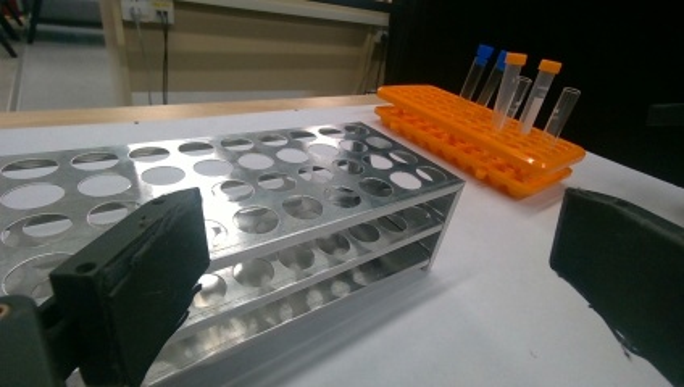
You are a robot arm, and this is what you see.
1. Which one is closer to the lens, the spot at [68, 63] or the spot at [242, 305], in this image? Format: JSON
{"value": "spot at [242, 305]"}
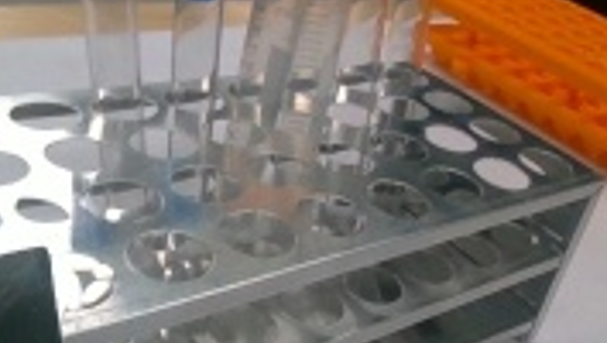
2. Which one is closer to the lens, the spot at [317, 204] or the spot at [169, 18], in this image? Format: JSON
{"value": "spot at [317, 204]"}
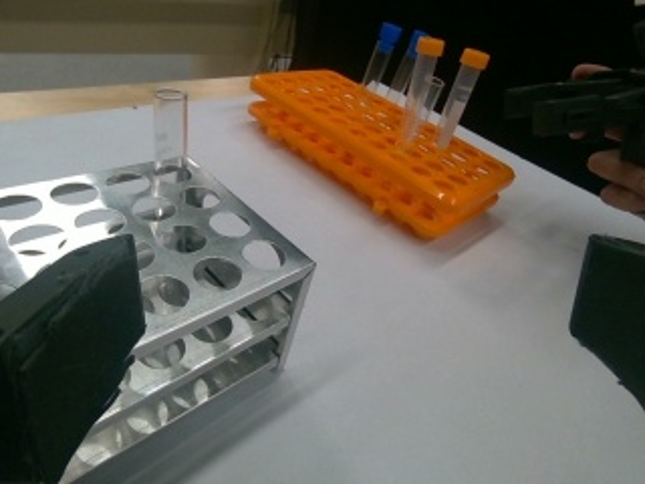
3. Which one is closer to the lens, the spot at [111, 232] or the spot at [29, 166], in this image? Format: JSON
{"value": "spot at [111, 232]"}
